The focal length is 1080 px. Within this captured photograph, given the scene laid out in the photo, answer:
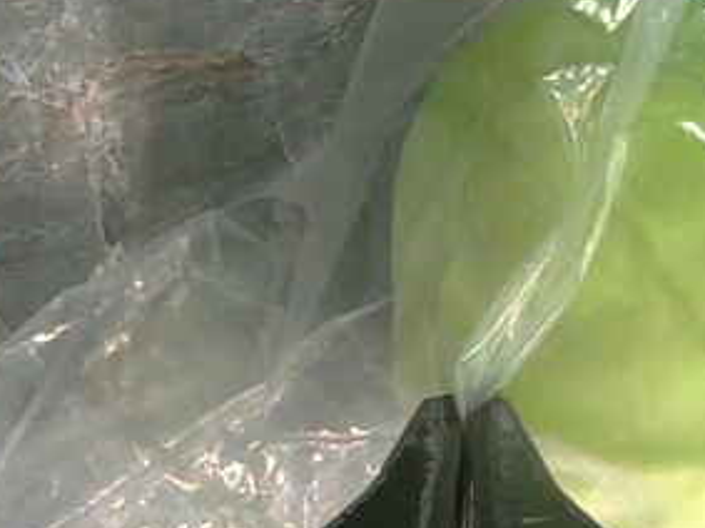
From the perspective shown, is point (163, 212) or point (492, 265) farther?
point (163, 212)

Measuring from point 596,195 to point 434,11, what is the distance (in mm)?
73

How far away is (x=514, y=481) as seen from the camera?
4.27 inches

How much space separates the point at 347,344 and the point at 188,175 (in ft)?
0.143

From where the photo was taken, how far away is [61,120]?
0.557 ft

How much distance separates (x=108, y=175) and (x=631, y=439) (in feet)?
0.299

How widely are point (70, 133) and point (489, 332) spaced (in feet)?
0.240

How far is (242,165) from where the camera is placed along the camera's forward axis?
0.187 metres

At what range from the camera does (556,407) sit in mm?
140

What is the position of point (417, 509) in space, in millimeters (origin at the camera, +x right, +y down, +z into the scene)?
(6, 23, 102)

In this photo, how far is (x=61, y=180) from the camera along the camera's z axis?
0.172 meters

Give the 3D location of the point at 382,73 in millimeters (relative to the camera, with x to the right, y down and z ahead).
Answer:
(6, -35, 197)

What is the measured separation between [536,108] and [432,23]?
0.186 feet

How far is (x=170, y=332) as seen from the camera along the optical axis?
0.187 m

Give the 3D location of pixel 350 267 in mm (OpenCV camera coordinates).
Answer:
(0, 1, 200)

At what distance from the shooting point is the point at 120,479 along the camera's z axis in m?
0.188

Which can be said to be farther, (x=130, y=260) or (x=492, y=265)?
(x=130, y=260)

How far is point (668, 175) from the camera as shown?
5.53 inches

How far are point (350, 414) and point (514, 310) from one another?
69 mm

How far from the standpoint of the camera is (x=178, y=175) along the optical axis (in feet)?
0.595
